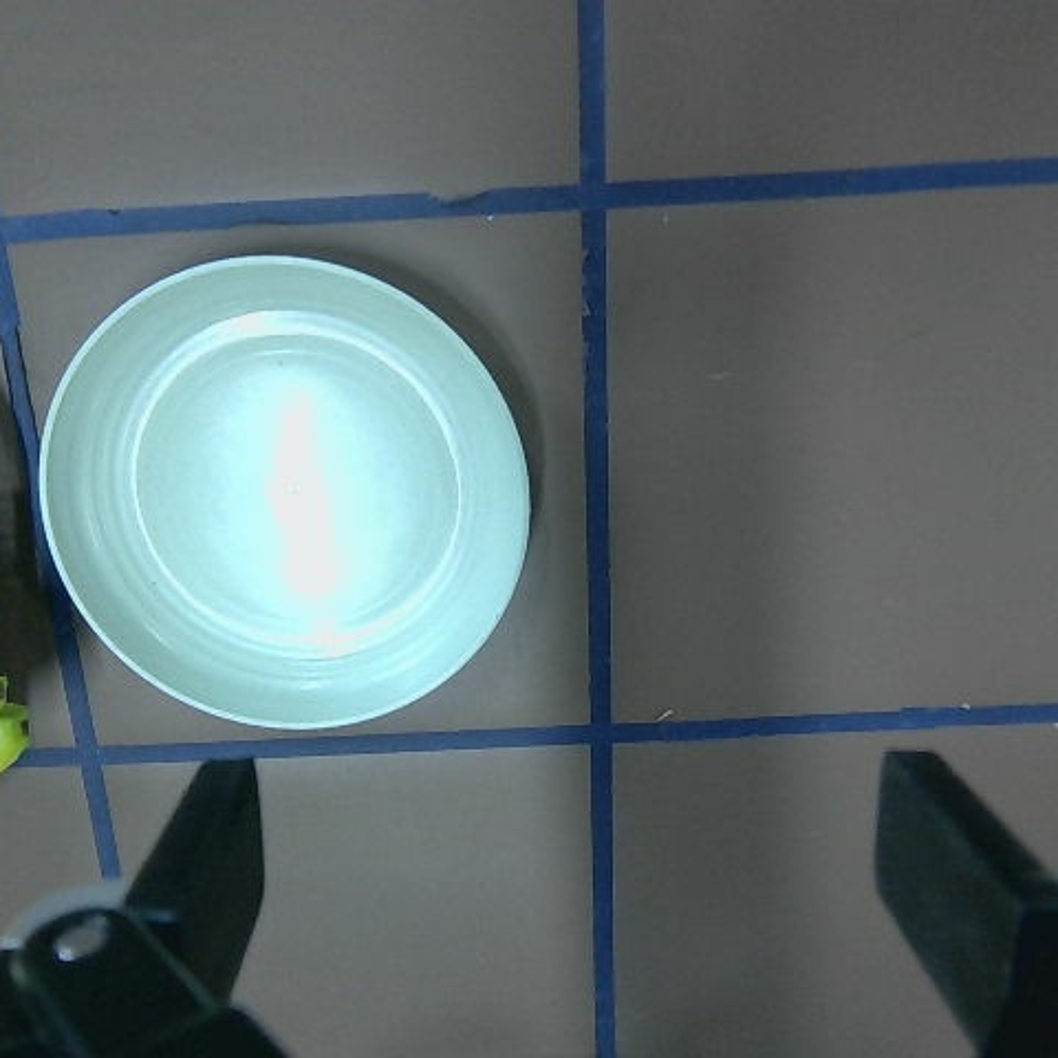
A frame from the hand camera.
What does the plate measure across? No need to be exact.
Close to 194 mm.
